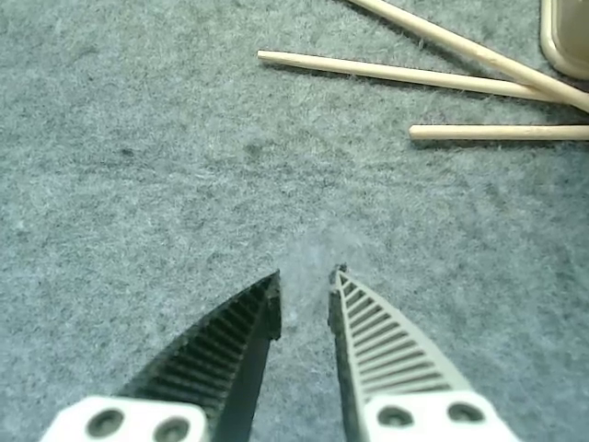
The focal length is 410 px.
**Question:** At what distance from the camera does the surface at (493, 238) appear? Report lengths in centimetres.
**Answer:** 16.2

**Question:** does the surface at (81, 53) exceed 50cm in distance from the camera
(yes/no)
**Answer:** No.

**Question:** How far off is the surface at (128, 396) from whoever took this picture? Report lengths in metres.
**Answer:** 0.082

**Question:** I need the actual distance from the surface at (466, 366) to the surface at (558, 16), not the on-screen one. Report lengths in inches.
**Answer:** 5.8

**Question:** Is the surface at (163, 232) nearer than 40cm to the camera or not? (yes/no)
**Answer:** Yes.

